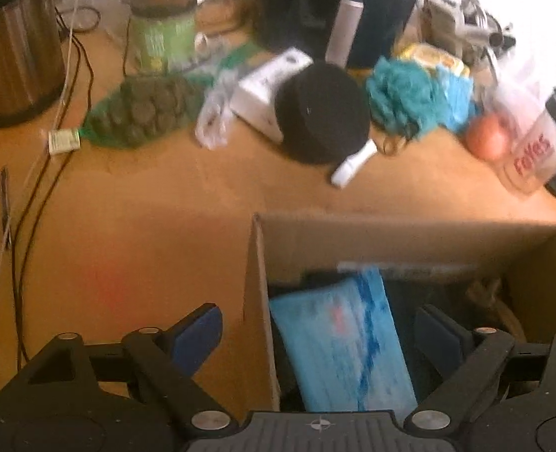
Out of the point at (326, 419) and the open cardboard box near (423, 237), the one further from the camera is the open cardboard box near (423, 237).
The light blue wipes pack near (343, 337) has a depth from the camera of twenty-four centimetres.
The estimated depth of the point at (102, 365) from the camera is nine centimetres.
